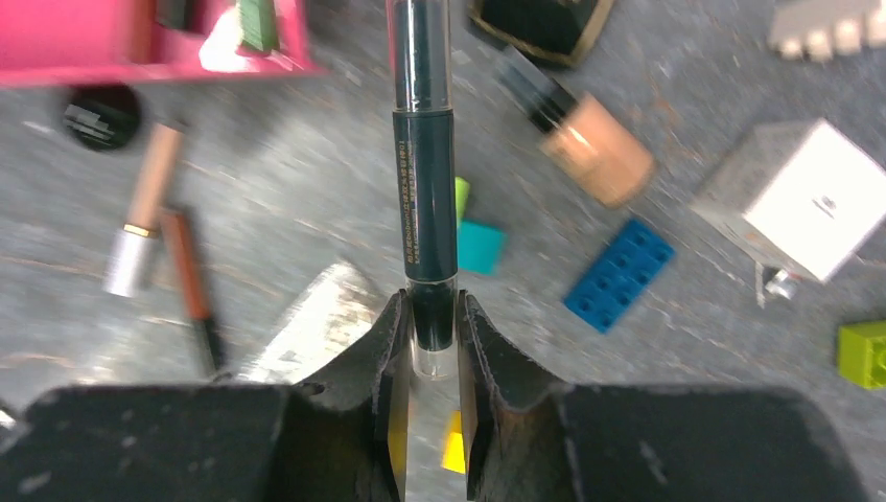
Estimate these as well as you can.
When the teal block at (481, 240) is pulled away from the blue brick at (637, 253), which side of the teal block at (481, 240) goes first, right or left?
left
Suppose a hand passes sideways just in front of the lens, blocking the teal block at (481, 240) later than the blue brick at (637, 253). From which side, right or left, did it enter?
right
